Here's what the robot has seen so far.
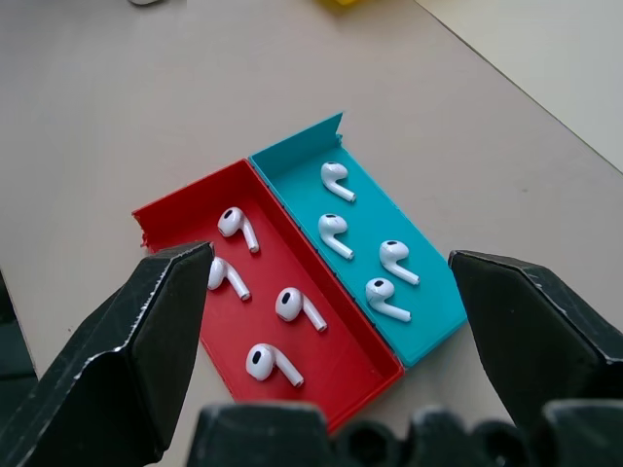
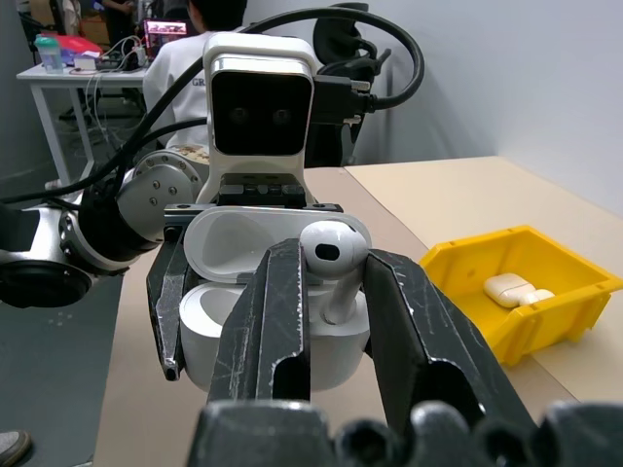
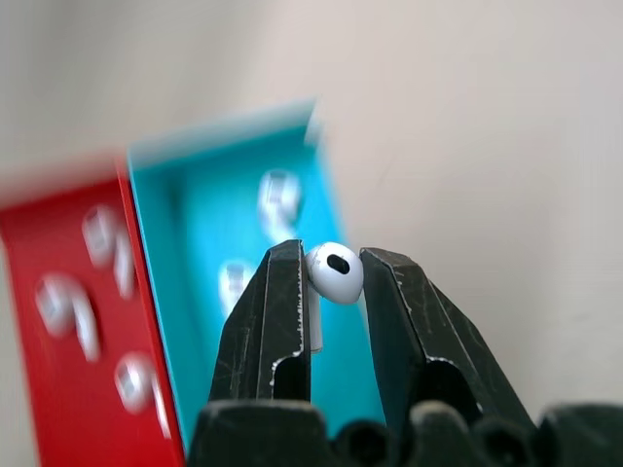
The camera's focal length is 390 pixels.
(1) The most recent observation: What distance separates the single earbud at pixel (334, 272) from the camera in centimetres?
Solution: Around 9.3 centimetres
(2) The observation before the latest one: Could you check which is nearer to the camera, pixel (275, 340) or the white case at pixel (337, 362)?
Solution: Pixel (275, 340)
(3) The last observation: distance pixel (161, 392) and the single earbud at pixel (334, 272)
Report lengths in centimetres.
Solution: Around 10.3 centimetres
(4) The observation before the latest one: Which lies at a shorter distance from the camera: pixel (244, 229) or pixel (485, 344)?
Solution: Pixel (485, 344)
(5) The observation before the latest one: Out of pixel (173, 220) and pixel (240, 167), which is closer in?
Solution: Pixel (173, 220)
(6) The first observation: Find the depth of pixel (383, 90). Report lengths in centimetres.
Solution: Around 30.6 centimetres
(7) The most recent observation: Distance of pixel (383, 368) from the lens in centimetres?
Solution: Around 7.8 centimetres
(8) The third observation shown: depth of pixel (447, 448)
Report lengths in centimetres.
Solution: Around 4.9 centimetres
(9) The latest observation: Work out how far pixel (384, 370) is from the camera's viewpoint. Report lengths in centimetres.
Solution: Around 7.7 centimetres
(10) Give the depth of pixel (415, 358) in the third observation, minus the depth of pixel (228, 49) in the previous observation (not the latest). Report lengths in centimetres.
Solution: -8.2 centimetres
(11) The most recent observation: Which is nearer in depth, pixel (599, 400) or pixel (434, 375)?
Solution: Pixel (434, 375)
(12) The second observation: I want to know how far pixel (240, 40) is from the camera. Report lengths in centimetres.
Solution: Around 14.6 centimetres
